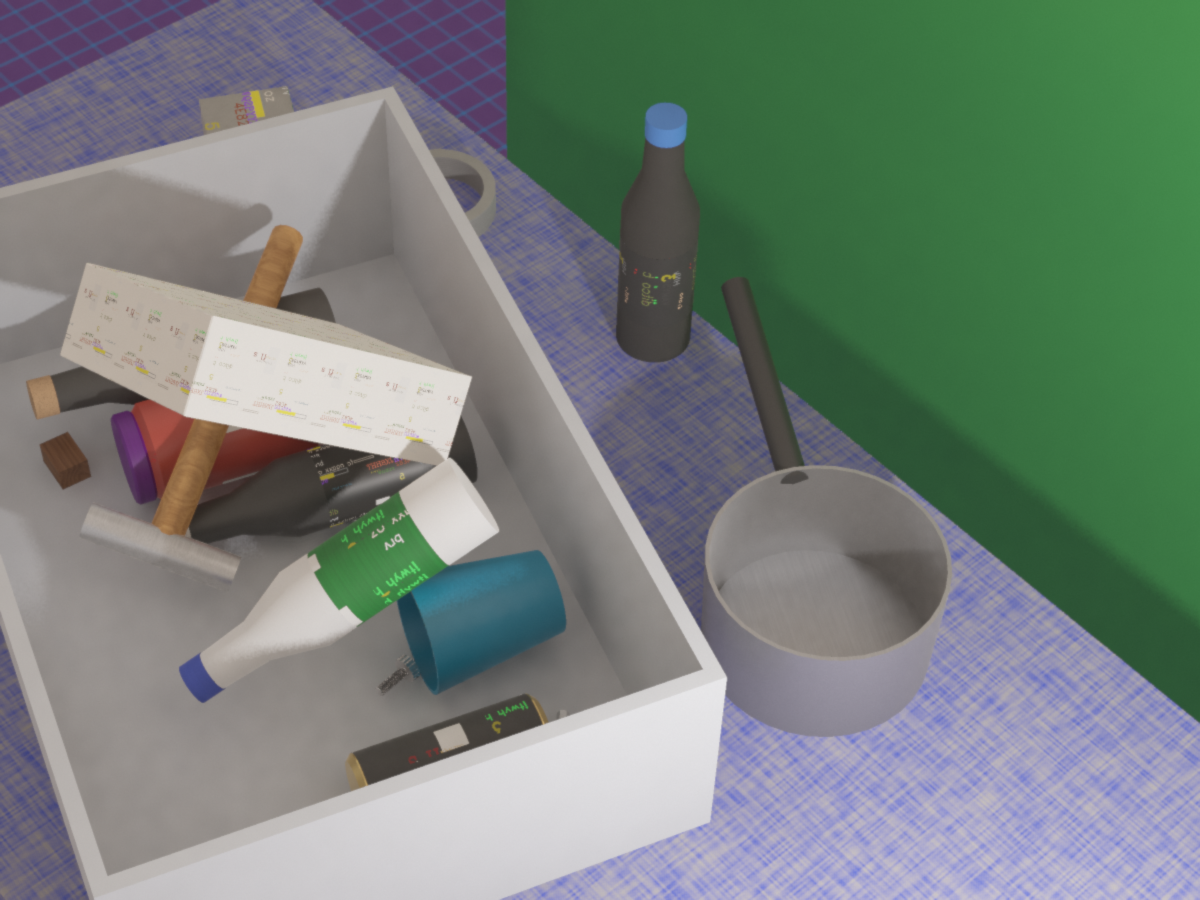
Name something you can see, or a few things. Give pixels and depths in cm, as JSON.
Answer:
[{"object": "cup", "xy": [480, 616], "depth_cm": 155.1}]

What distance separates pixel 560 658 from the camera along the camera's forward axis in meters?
1.621

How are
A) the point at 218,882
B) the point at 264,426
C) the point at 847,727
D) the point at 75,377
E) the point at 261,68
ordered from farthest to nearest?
the point at 261,68
the point at 75,377
the point at 847,727
the point at 264,426
the point at 218,882

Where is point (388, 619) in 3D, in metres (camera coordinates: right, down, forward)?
(-0.152, 0.122, 1.639)

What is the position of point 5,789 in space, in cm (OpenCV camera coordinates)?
(-40.2, 23.0, 154.3)

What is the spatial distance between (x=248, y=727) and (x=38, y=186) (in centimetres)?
43.5

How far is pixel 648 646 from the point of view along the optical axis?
1.514 m

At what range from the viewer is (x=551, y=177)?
2.506 meters

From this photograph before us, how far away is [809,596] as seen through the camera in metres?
1.661

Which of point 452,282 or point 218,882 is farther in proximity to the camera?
point 452,282

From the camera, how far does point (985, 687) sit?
5.304 feet

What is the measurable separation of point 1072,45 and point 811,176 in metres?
0.398

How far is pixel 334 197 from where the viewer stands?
180.8 cm

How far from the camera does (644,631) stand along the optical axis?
4.963ft

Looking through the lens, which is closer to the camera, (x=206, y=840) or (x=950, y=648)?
(x=206, y=840)

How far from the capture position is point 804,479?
1628 millimetres

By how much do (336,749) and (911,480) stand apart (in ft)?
2.831

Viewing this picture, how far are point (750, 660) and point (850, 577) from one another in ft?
0.516
